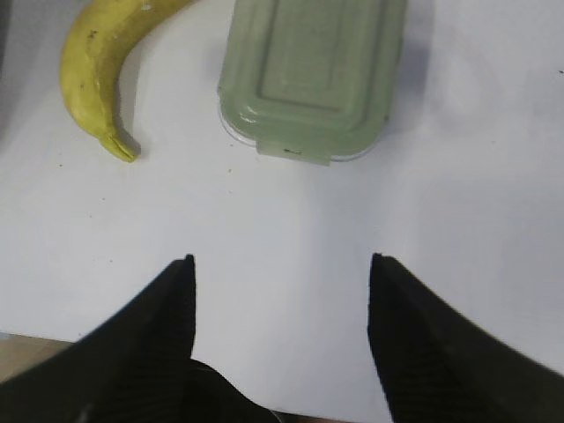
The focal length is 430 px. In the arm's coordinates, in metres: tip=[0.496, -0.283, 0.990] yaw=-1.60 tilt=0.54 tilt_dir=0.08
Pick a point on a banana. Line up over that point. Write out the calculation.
Banana: at (104, 33)
Spot straight below the gripper: (291, 260)
Gap right in the picture ≈ -0.126 m
Gap up in the picture ≈ 0.156 m
Picture right, in the arm's axes = (cos(yaw), sin(yaw)) = (cos(-1.60), sin(-1.60)) = (-0.029, -1.000)
Picture up, in the arm's axes = (-sin(yaw), cos(yaw)) = (1.000, -0.029)
Move = gap right × picture right + gap up × picture up = -0.126 × (-0.029, -1.000) + 0.156 × (1.000, -0.029) = (0.160, 0.121) m
Target = tip + move = (0.496, -0.283) + (0.160, 0.121) = (0.656, -0.162) m
Distance to move = √(0.160² + 0.121²) = 0.201 m
Lined up already (within 0.02 m)? 0.201 ≥ 0.02, so no
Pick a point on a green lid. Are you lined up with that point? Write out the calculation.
Green lid: at (306, 84)
Spot straight below the gripper: (291, 260)
Gap right in the picture ≈ 0.011 m
Gap up in the picture ≈ 0.106 m
Picture right, in the arm's axes = (cos(yaw), sin(yaw)) = (cos(-1.60), sin(-1.60)) = (-0.029, -1.000)
Picture up, in the arm's axes = (-sin(yaw), cos(yaw)) = (1.000, -0.029)
Move = gap right × picture right + gap up × picture up = 0.011 × (-0.029, -1.000) + 0.106 × (1.000, -0.029) = (0.106, -0.014) m
Target = tip + move = (0.496, -0.283) + (0.106, -0.014) = (0.602, -0.297) m
Distance to move = √(0.106² + (-0.014)²) = 0.107 m
Lined up (within 0.02 m)? 0.107 ≥ 0.02, so no
